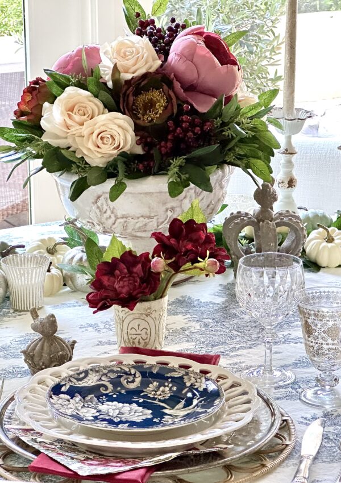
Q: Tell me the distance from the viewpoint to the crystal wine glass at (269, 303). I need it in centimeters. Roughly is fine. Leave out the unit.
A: 142
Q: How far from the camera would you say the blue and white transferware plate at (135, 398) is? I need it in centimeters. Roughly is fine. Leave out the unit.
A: 128
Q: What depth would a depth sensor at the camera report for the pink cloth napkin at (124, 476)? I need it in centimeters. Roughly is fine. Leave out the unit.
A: 114
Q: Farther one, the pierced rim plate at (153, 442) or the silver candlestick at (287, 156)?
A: silver candlestick
